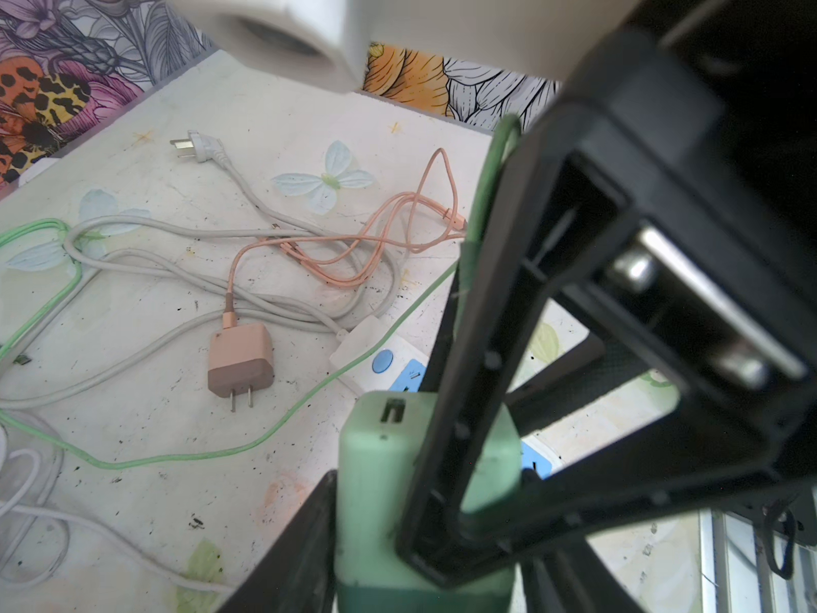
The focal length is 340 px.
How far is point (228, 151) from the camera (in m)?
0.418
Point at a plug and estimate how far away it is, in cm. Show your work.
Pixel: (240, 350)
Edges: (209, 362), (272, 362)
Size in pixels = 272 − 209 = 63 px
Physical size ≈ 4.6 cm
Distance from the camera = focal length × physical size / size in pixels = 340 × 4.6 / 63 = 24.8 cm
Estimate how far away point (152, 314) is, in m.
0.307
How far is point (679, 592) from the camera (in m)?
0.234
